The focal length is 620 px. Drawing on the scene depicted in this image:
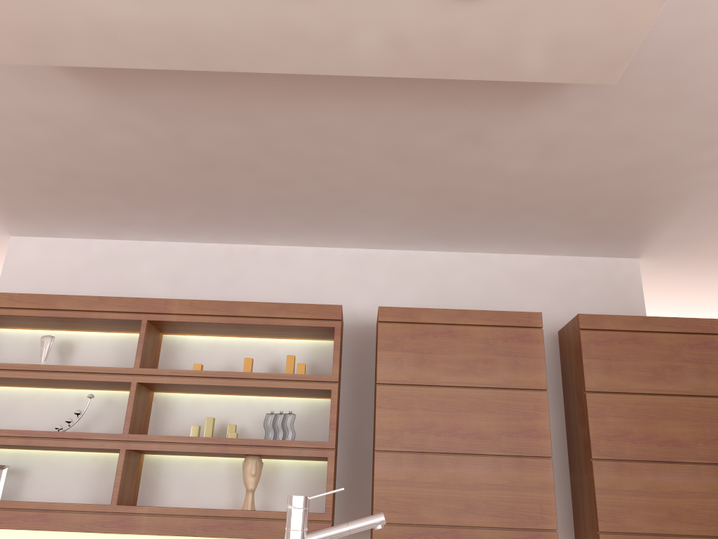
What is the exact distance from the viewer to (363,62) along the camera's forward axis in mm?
2106

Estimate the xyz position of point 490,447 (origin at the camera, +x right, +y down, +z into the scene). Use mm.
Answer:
(668, 903, 3160)

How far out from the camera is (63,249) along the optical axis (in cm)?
394

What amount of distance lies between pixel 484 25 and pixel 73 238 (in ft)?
10.0

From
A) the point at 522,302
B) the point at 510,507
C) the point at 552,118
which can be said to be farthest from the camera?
the point at 522,302

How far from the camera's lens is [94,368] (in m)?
3.30

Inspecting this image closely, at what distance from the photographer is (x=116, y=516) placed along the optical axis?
3032 mm

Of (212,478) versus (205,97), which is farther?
(212,478)

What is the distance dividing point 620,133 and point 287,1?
1581 mm

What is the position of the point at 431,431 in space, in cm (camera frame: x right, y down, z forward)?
(37, 83, 319)

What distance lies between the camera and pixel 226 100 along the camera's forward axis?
8.38ft

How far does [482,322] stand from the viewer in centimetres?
340

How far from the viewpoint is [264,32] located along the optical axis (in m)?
1.99

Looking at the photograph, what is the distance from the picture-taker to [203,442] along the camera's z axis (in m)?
3.16

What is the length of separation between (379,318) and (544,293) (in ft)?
3.73

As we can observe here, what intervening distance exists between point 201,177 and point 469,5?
69.4 inches

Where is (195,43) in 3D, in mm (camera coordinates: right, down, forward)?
(-537, -743, 2048)

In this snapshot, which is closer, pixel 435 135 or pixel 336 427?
pixel 435 135

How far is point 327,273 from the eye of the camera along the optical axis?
12.8 feet

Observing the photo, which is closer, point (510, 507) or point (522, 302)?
point (510, 507)

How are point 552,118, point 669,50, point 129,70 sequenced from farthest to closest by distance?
point 552,118 → point 129,70 → point 669,50

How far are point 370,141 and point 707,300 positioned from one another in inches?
127

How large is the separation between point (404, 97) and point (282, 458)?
6.55ft
